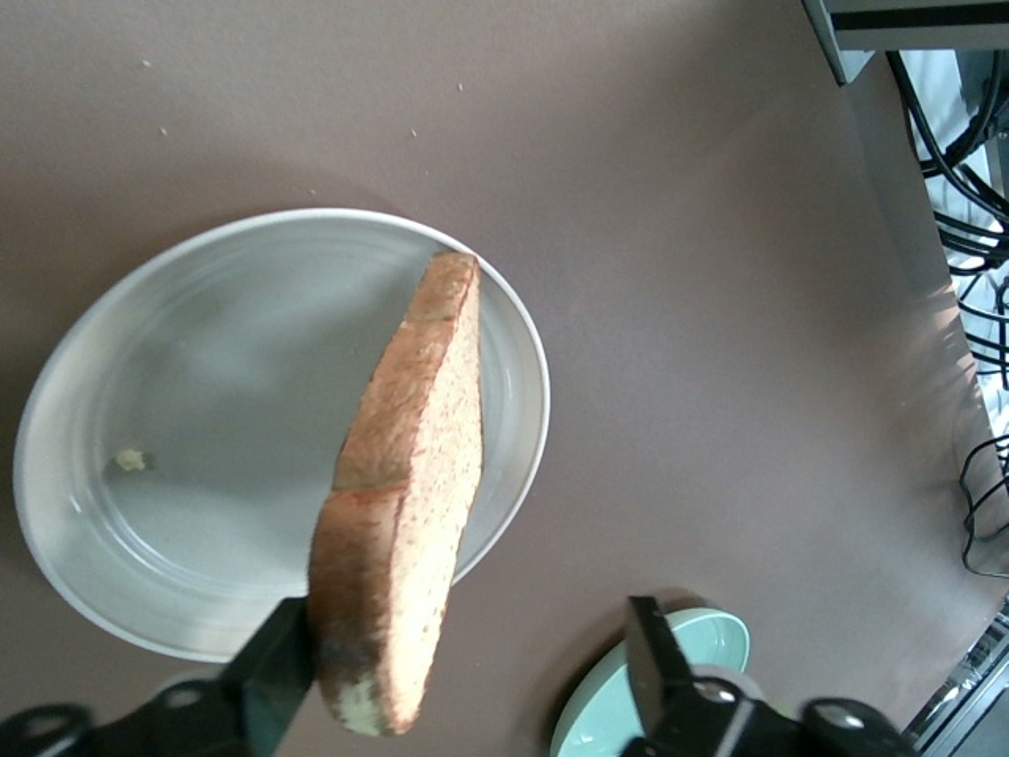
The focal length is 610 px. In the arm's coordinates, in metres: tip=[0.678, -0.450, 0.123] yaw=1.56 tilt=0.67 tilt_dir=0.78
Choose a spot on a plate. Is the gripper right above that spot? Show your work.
Plate: at (191, 410)
Where the gripper would land: (440, 566)
Offset right in the image ~ -0.054 m
Offset up in the image ~ 0.015 m
Image right, in the arm's axes = (cos(yaw), sin(yaw)) = (cos(1.56), sin(1.56)) = (0.011, 1.000)
Image up, in the arm's axes = (-sin(yaw), cos(yaw)) = (-1.000, 0.011)
Move = offset right * image right + offset up * image up = -0.054 * (0.011, 1.000) + 0.015 * (-1.000, 0.011) = (-0.016, -0.054) m
New position = tip + move = (0.678, -0.450) + (-0.016, -0.054) = (0.662, -0.504) m
Length of the move = sqrt((-0.016)**2 + (-0.054)**2) = 0.056 m
Lined up (within 0.02 m)? 0.056 >= 0.02, so no
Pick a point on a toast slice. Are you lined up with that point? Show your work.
Toast slice: at (394, 513)
Where the gripper would land: (440, 566)
Offset right in the image ~ -0.018 m
Offset up in the image ~ 0.049 m
Image right, in the arm's axes = (cos(yaw), sin(yaw)) = (cos(1.56), sin(1.56)) = (0.011, 1.000)
Image up, in the arm's axes = (-sin(yaw), cos(yaw)) = (-1.000, 0.011)
Move = offset right * image right + offset up * image up = -0.018 * (0.011, 1.000) + 0.049 * (-1.000, 0.011) = (-0.049, -0.017) m
New position = tip + move = (0.678, -0.450) + (-0.049, -0.017) = (0.629, -0.467) m
Length of the move = sqrt((-0.049)**2 + (-0.017)**2) = 0.052 m
Lined up (within 0.02 m)? 0.052 >= 0.02, so no
